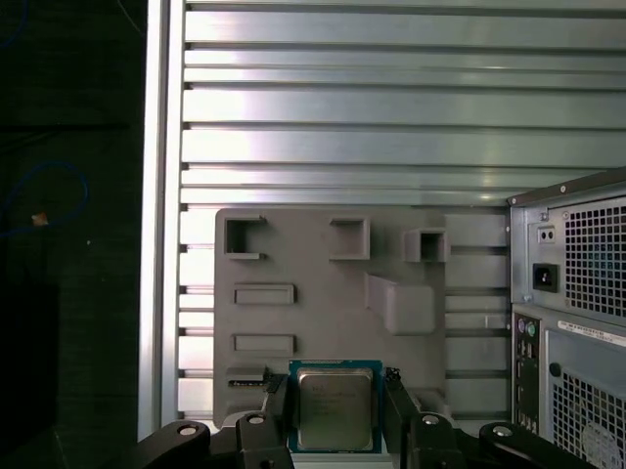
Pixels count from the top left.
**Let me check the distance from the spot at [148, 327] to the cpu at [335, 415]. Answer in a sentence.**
Going straight from the spot at [148, 327] to the cpu at [335, 415] covers 27.5 cm.

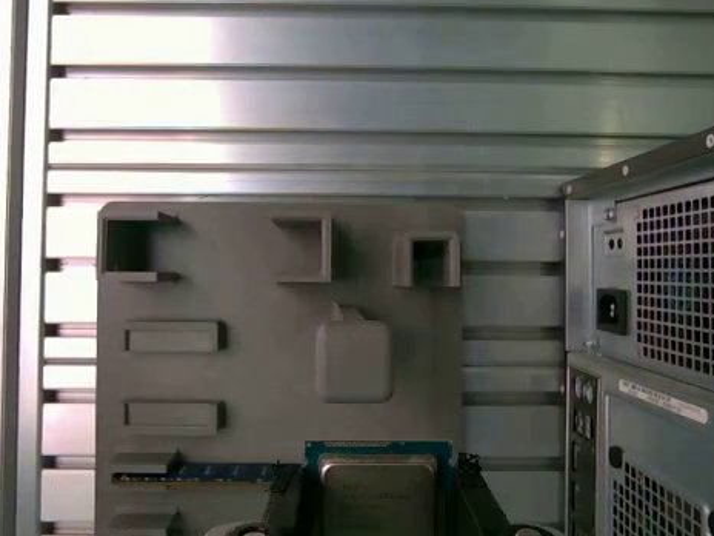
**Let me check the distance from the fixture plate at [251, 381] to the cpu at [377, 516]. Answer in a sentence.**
Going straight from the fixture plate at [251, 381] to the cpu at [377, 516] covers 22.3 cm.

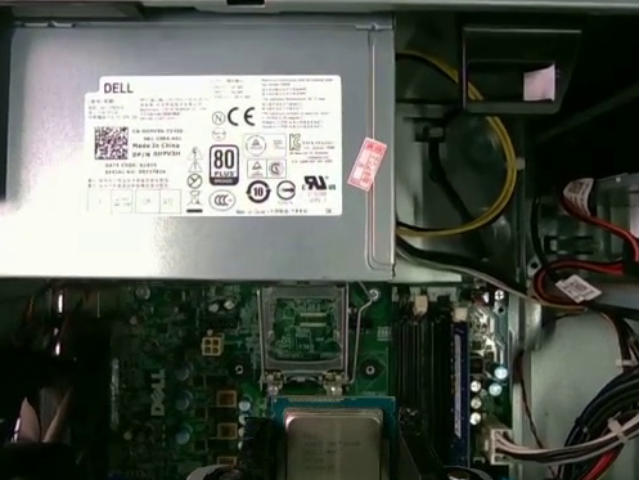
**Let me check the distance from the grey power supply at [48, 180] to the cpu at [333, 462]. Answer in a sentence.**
Going straight from the grey power supply at [48, 180] to the cpu at [333, 462] covers 12.1 cm.

